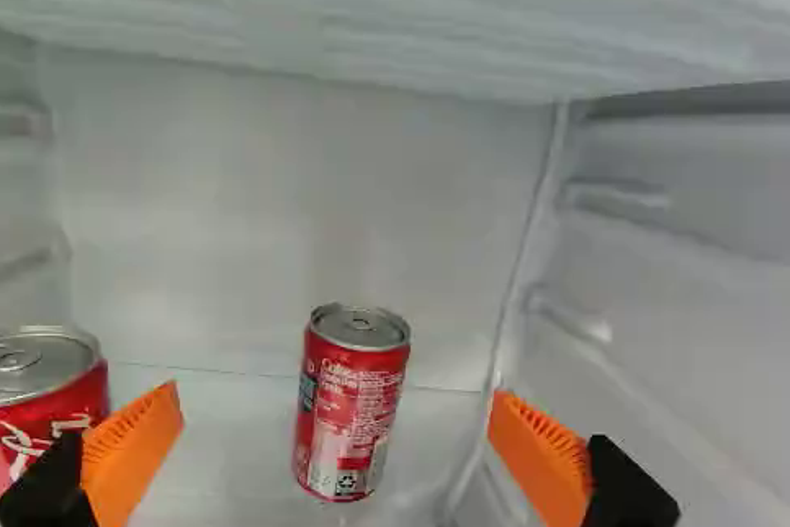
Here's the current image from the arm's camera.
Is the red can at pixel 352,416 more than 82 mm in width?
no
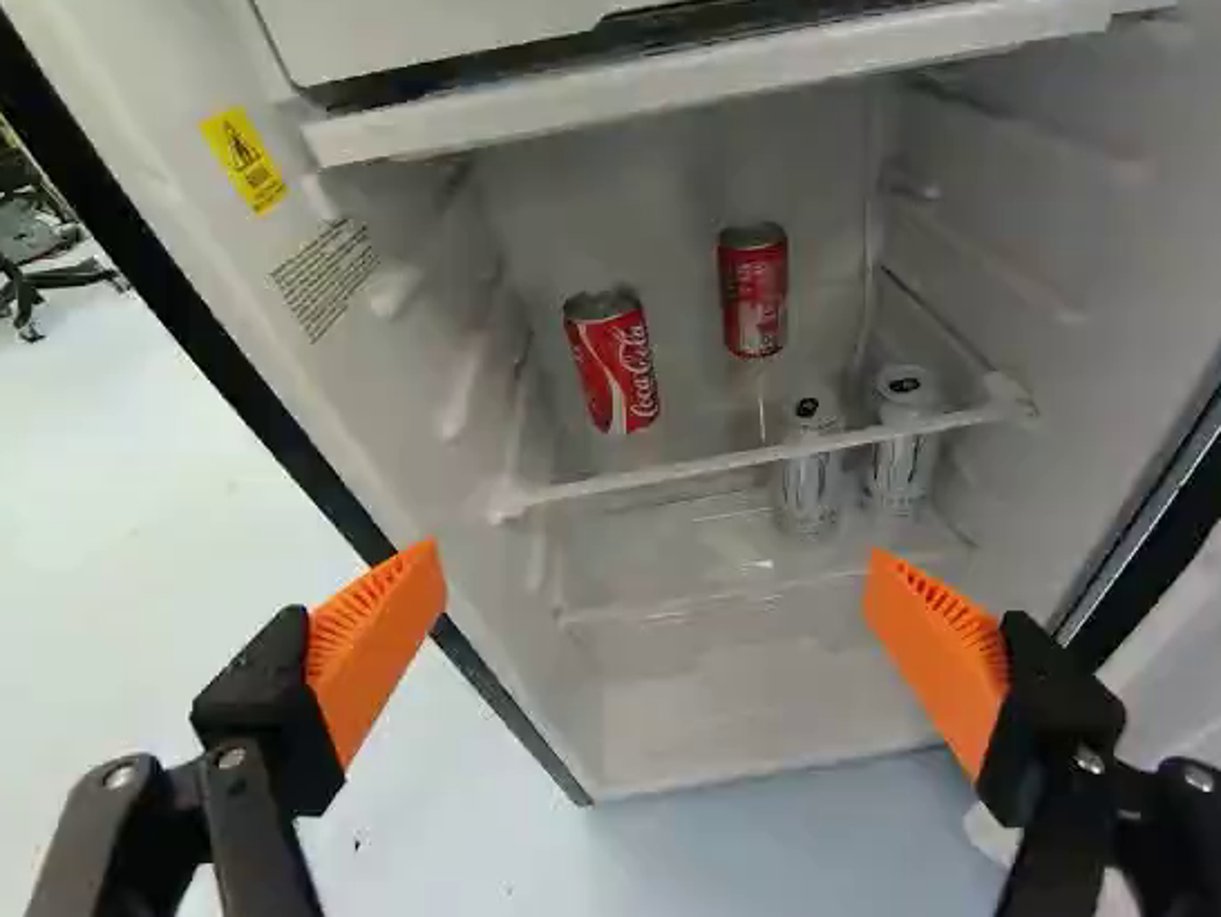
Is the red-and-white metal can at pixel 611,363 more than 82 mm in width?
no
